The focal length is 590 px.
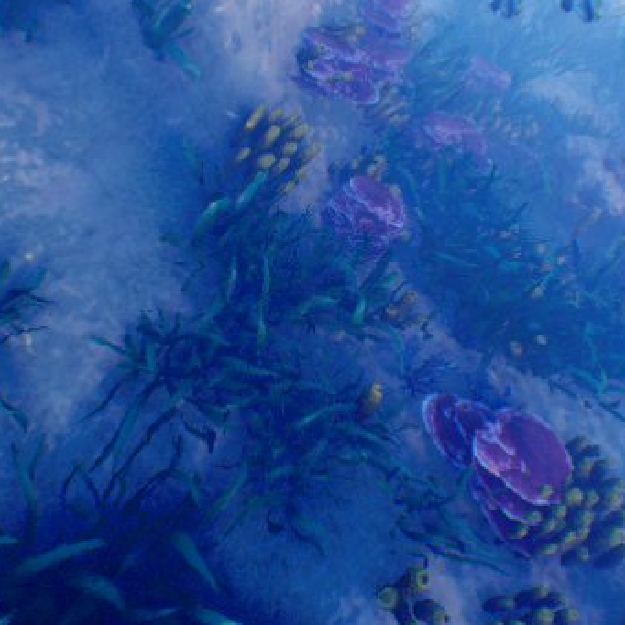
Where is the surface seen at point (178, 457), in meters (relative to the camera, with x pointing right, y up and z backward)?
(-1.26, -1.32, -5.67)

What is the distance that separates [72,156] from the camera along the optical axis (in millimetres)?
6331

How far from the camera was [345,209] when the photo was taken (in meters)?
7.87

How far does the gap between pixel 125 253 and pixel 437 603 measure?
14.9ft

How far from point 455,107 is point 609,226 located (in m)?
3.57

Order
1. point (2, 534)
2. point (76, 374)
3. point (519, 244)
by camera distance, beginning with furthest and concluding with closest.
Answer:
point (519, 244) > point (76, 374) > point (2, 534)

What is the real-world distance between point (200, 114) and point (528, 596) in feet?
21.0

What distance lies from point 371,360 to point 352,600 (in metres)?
2.61

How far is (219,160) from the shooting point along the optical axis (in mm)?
6701

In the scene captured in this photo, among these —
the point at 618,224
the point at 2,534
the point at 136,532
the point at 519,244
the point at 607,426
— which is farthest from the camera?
the point at 618,224

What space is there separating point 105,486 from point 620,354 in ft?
22.0

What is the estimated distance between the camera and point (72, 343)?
576 centimetres

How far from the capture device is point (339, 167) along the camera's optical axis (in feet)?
28.4

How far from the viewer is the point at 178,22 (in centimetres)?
652

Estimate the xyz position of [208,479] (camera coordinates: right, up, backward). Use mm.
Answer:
(-996, -1540, -5747)

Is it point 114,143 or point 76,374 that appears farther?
point 114,143

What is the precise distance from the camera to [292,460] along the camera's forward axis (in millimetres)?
6027

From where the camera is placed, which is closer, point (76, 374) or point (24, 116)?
point (76, 374)

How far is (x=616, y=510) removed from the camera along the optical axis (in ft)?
21.1

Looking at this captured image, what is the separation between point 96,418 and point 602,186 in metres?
9.14

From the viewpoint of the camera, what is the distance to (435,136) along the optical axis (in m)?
9.41

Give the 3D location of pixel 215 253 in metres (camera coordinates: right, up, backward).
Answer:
(-1.11, 0.69, -6.60)

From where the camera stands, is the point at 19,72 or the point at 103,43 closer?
the point at 19,72
